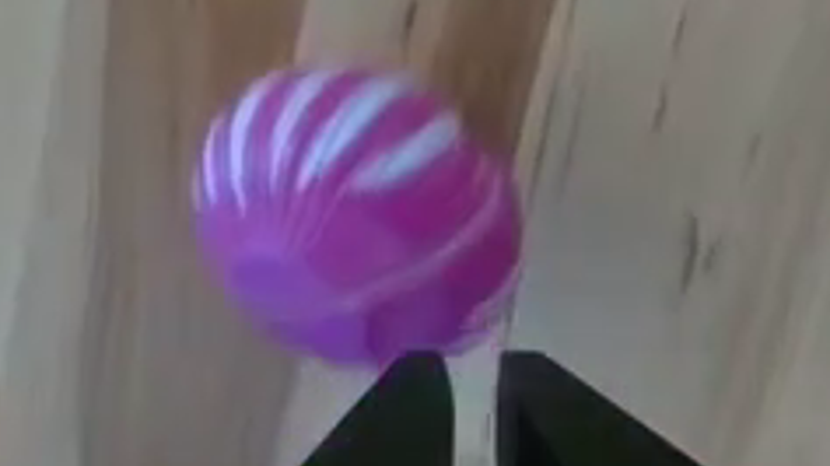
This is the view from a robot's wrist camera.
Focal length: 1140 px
Determine the physical width of the magenta striped toy. I need it in cm. Roughly is fine.
Answer:
5 cm
What's the camera's distance to the magenta striped toy in cm? Roughly is fine.
Answer:
18 cm
